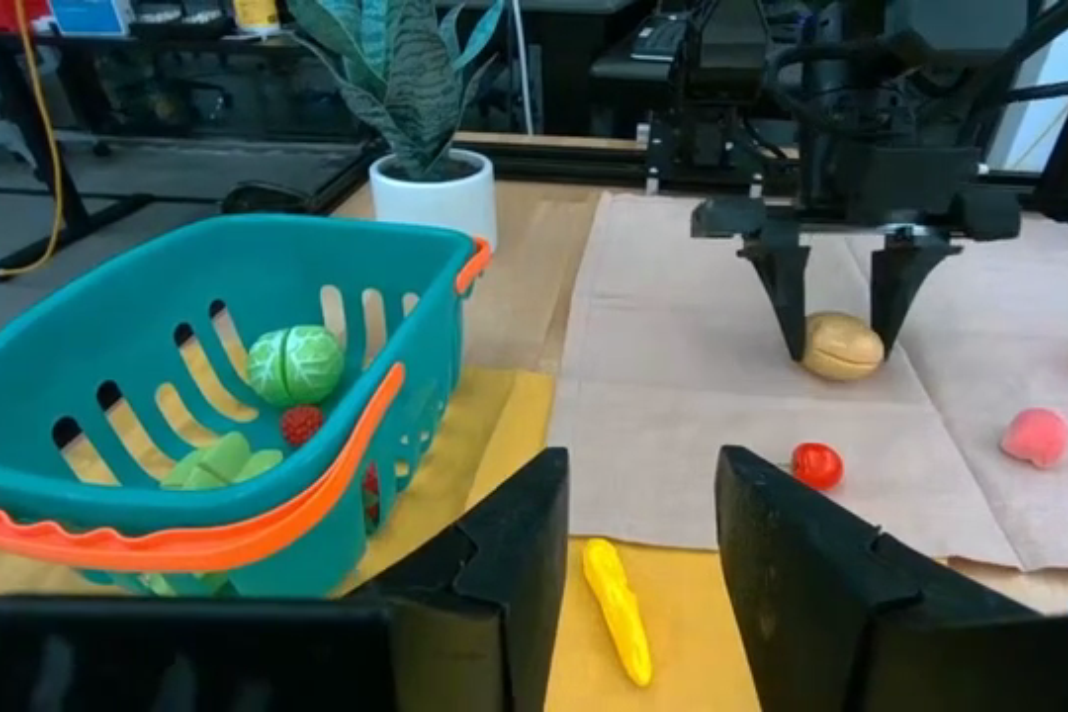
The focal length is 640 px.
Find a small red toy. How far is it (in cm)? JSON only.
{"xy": [815, 457], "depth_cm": 31.7}
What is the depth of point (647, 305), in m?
0.475
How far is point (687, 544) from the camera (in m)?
0.294
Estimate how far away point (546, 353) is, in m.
0.425
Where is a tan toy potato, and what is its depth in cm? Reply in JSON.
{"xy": [845, 347], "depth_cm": 38.0}
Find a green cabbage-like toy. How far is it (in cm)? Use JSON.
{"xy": [295, 355], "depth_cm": 35.1}
